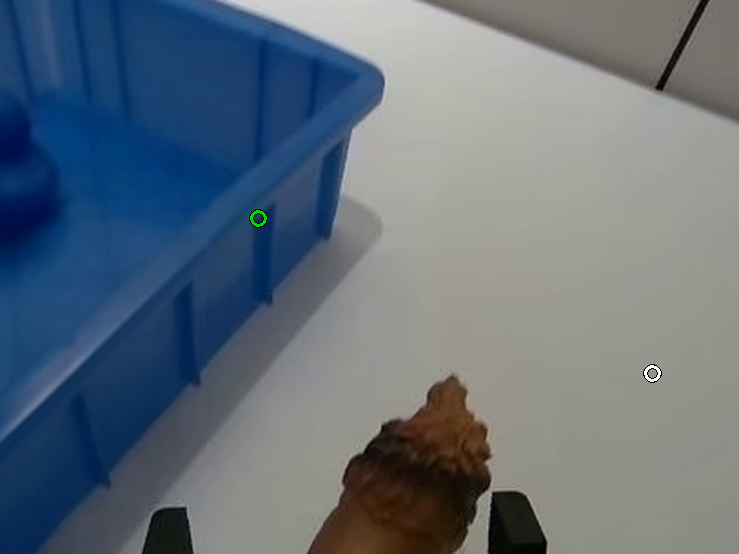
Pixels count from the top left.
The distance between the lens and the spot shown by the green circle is twenty-four centimetres.
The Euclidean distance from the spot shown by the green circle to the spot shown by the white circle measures seventeen centimetres.
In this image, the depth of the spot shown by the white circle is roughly twenty-nine centimetres.
